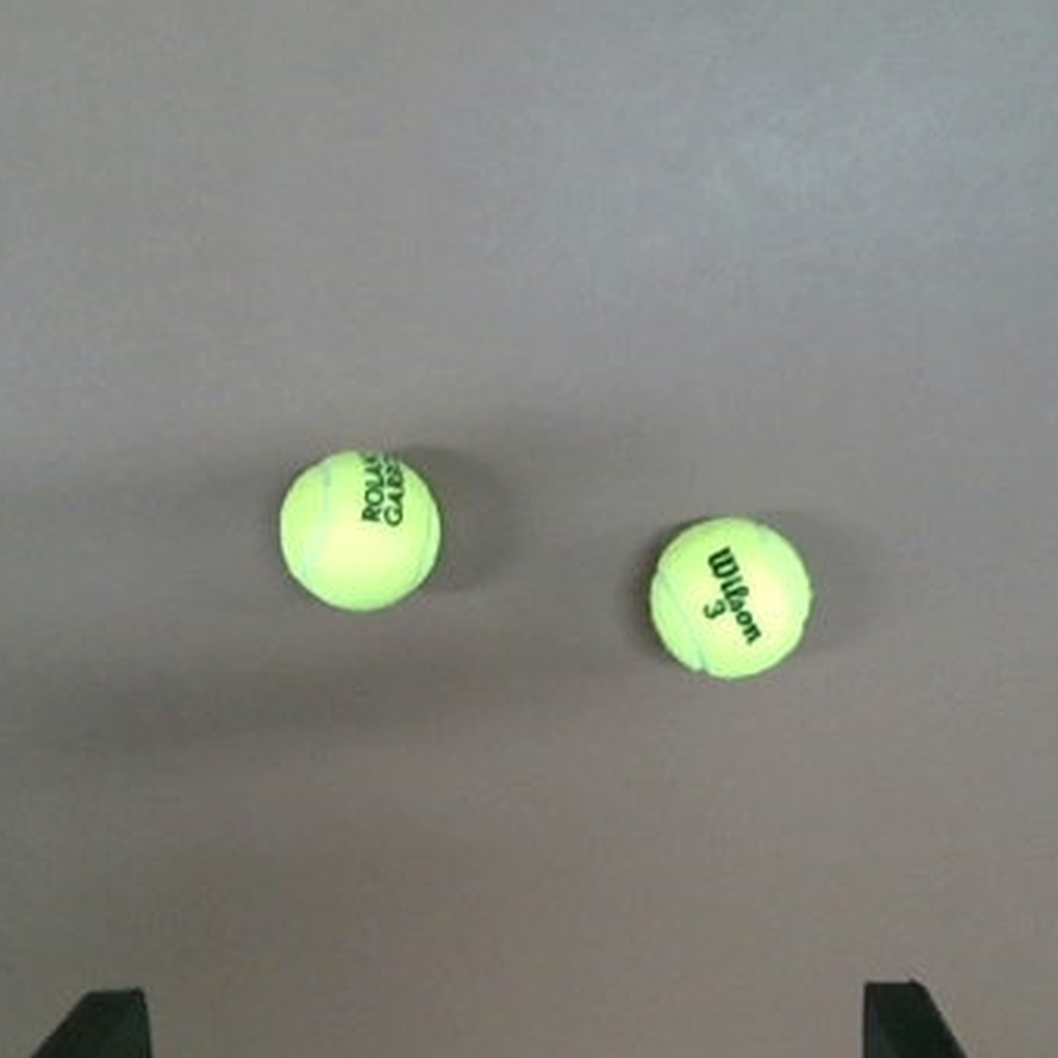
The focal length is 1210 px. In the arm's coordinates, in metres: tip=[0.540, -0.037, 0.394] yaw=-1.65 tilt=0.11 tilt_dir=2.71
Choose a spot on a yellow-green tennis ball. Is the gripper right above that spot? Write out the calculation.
Yellow-green tennis ball: pixel (363, 522)
Going straight down, the gripper lands at: (586, 512)
Error right in the image: about -0.089 m
Error up in the image: about 0.008 m
Image right, in the arm's axes = (cos(yaw), sin(yaw)) = (cos(-1.65), sin(-1.65)) = (-0.079, -0.997)
Image up, in the arm's axes = (-sin(yaw), cos(yaw)) = (0.997, -0.079)
Move = error right * image right + error up * image up = -0.089 * (-0.079, -0.997) + 0.008 * (0.997, -0.079) = (0.015, 0.088) m
New position = tip + move = (0.540, -0.037) + (0.015, 0.088) = (0.555, 0.051) m
Distance to move = sqrt(0.015^2 + 0.088^2) = 0.089 m
Lined up (within 0.02 m)? 0.089 >= 0.02, so no
